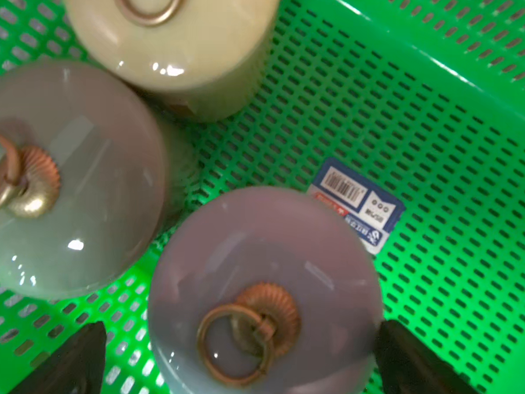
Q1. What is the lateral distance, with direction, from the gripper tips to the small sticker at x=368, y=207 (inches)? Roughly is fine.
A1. 3 inches right

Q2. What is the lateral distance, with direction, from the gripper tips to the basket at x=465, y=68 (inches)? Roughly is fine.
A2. 5 inches right

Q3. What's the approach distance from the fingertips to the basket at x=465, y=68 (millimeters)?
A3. roughly 120 millimeters

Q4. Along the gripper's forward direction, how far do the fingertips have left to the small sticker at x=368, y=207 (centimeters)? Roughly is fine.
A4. roughly 9 centimeters

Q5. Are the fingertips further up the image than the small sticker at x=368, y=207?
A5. no

